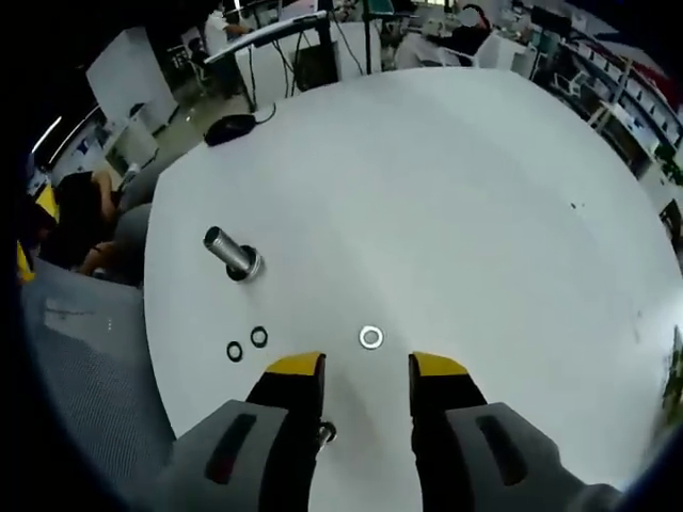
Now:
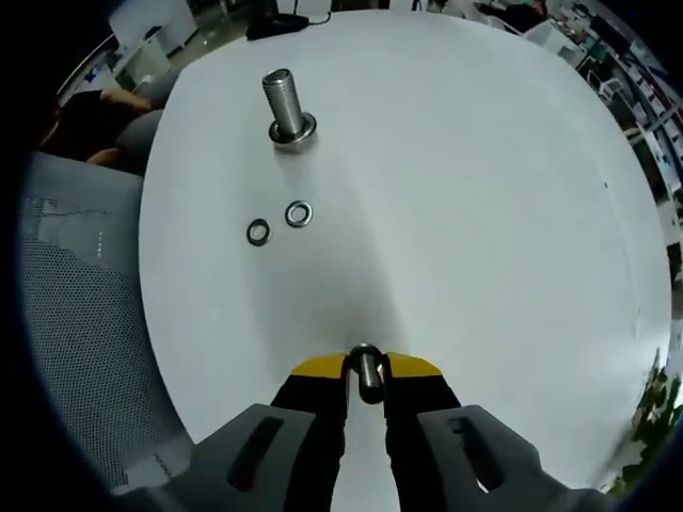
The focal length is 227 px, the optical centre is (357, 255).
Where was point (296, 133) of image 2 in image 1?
[247, 269]
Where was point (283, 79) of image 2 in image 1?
[218, 237]
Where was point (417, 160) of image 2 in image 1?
[349, 273]
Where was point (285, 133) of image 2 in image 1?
[239, 269]
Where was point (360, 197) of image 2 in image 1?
[303, 319]
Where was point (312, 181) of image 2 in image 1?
[266, 309]
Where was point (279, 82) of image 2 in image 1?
[216, 240]
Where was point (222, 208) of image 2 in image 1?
[206, 331]
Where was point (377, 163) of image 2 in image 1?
[314, 285]
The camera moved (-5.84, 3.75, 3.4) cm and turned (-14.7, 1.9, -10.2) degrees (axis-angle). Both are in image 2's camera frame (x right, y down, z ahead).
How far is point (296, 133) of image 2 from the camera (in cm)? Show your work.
Same point in image 1: (247, 269)
Lens distortion: too large to triangulate
Depth ≈ 14.3 cm
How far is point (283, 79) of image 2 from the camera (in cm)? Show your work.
Same point in image 1: (218, 237)
Lens distortion: too large to triangulate
Depth ≈ 9.7 cm
